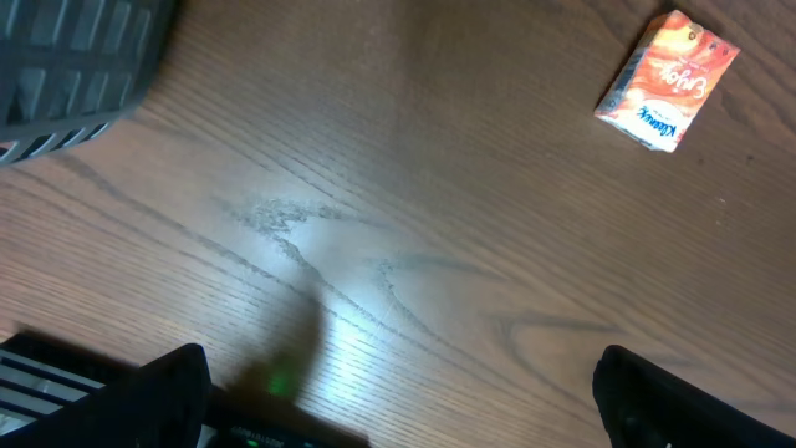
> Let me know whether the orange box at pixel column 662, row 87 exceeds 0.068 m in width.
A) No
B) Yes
A)
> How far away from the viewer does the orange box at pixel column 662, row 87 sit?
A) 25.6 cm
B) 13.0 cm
A)
